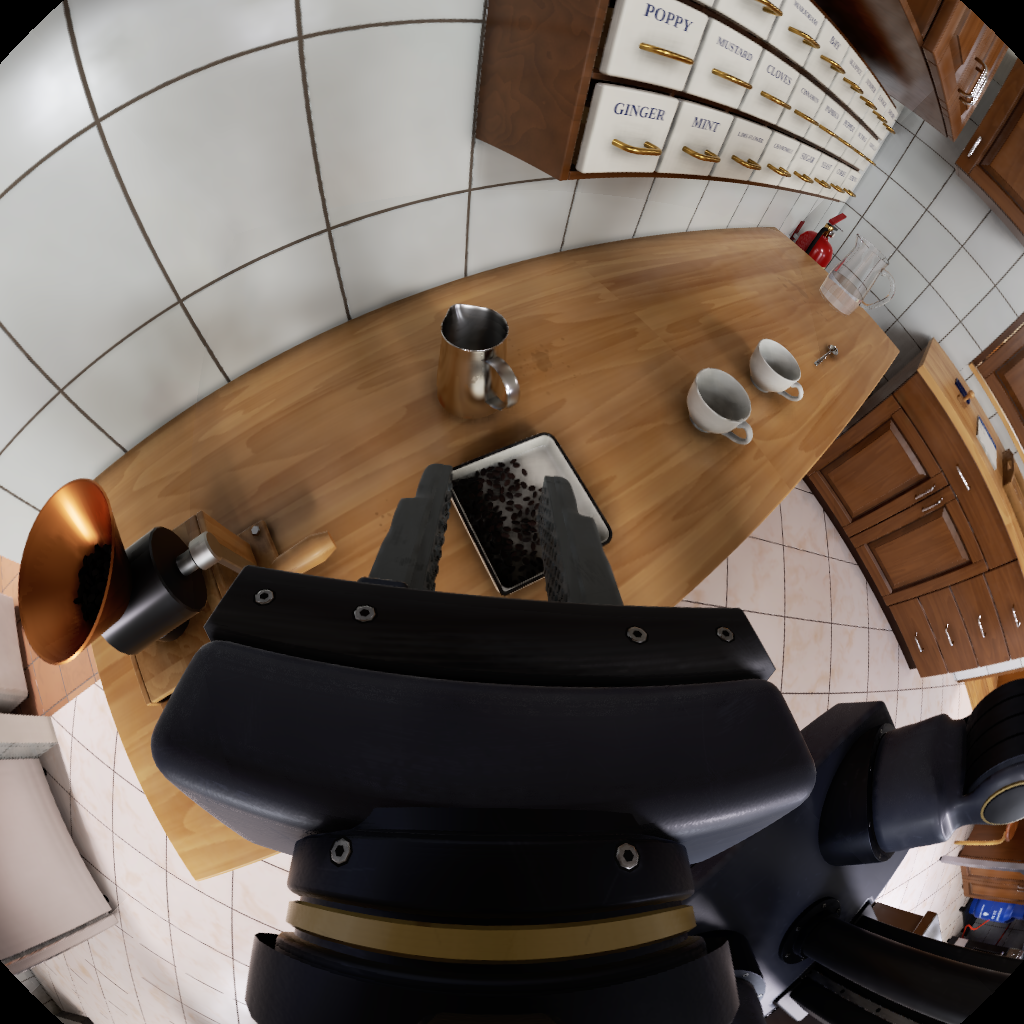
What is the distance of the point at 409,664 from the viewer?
2.40 inches

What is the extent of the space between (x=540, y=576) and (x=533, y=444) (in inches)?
6.08

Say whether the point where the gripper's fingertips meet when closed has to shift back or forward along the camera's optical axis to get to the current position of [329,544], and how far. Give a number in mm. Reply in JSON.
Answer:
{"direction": "forward", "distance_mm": 183}

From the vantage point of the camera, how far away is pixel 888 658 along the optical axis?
1302 millimetres

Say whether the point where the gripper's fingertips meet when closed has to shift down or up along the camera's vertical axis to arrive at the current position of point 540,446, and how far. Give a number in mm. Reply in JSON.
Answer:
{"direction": "up", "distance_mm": 68}

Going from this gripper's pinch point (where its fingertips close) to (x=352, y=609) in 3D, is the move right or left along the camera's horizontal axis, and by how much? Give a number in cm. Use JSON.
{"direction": "left", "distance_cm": 2.2}

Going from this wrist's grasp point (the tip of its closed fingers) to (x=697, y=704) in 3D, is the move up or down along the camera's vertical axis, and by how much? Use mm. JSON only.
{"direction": "down", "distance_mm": 40}

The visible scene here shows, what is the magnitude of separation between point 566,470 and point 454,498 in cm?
12.9

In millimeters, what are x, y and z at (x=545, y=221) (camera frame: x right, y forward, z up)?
(56, 561, 481)

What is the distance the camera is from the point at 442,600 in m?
0.075

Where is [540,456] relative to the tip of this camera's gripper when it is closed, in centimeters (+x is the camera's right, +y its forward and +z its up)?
(3.9, 30.2, 5.6)

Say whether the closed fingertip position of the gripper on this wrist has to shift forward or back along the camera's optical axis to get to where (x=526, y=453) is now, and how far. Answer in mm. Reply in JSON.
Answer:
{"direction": "forward", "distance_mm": 301}

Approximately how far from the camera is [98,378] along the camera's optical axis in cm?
30.1

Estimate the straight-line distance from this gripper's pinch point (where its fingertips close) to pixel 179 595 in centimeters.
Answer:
23.7

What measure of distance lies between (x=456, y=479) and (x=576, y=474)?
12.9 centimetres

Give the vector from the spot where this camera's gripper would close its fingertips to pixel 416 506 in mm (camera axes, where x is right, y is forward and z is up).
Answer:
(-23, -38, -6)

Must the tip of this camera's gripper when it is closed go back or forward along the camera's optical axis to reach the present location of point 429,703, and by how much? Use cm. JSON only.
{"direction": "back", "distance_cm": 10.9}

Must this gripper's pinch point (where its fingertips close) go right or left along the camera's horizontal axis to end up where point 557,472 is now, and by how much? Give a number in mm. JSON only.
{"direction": "right", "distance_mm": 58}

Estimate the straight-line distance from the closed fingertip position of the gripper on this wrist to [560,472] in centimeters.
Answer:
30.5

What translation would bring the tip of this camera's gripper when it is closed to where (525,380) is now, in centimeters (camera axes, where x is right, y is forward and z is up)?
(2.4, 34.6, 16.1)
